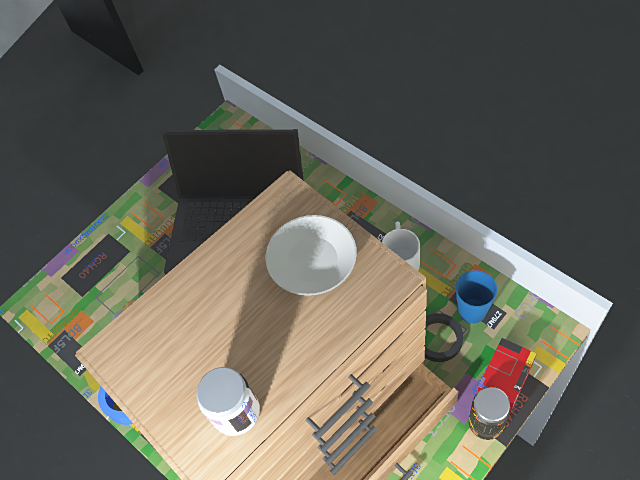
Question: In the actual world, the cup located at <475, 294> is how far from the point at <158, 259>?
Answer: 0.74 meters.

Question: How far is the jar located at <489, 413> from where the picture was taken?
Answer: 1.32 meters.

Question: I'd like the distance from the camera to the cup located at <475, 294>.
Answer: 1.55 meters.

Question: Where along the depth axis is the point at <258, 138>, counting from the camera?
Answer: 1.64 meters.

